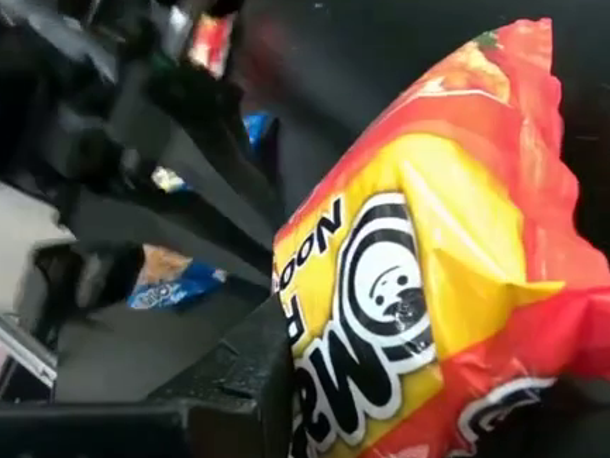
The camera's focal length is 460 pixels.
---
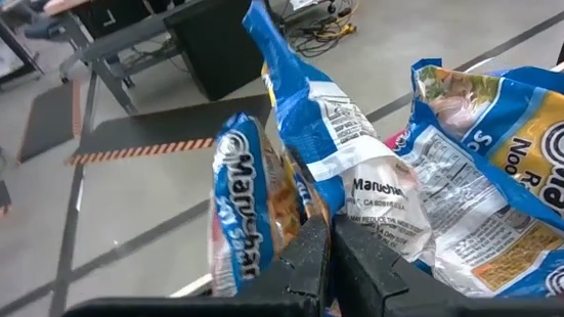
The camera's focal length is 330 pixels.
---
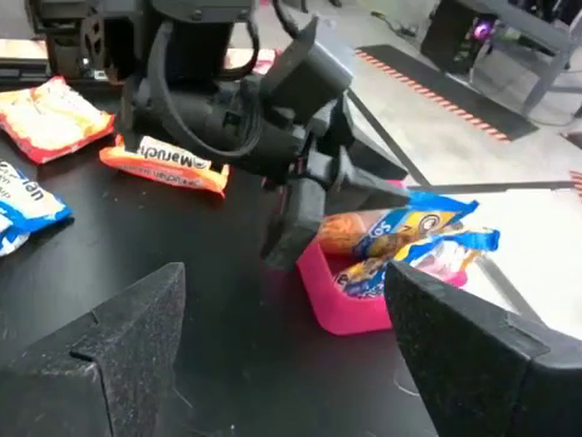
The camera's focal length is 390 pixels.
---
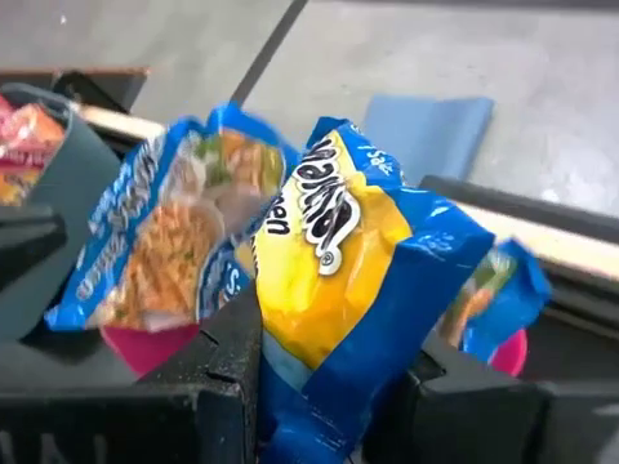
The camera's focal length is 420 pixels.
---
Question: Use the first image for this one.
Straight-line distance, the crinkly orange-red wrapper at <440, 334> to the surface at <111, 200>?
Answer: ~15.4 cm.

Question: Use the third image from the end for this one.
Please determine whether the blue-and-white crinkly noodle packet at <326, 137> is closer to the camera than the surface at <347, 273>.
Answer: No.

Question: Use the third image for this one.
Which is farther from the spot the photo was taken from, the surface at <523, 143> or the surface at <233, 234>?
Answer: The surface at <523, 143>.

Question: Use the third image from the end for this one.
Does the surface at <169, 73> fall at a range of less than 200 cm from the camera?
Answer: No.

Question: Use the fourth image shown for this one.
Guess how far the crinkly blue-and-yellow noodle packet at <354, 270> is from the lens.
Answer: ~7.1 cm.

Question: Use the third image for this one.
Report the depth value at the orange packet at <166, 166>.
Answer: ~43.0 cm.

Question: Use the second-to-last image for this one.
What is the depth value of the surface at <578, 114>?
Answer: ~323.3 cm.

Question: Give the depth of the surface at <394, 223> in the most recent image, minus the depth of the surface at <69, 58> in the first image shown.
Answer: -9.1 cm.

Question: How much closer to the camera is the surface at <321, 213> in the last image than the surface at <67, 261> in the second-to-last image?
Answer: 25.6 cm.

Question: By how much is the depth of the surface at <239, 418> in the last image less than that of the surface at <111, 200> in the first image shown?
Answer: 12.2 cm.

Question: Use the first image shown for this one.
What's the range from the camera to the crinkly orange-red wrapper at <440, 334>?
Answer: ~6.1 cm.

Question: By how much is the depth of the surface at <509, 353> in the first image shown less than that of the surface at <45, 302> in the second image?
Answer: 141.2 cm.

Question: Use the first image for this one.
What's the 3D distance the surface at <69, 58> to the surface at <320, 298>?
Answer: ~13.8 cm.

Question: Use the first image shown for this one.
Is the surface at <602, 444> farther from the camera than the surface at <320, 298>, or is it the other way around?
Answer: The surface at <320, 298>.

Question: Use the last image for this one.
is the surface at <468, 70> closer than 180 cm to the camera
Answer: Yes.

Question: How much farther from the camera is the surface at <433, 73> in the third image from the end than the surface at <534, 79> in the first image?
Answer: 11.2 cm.

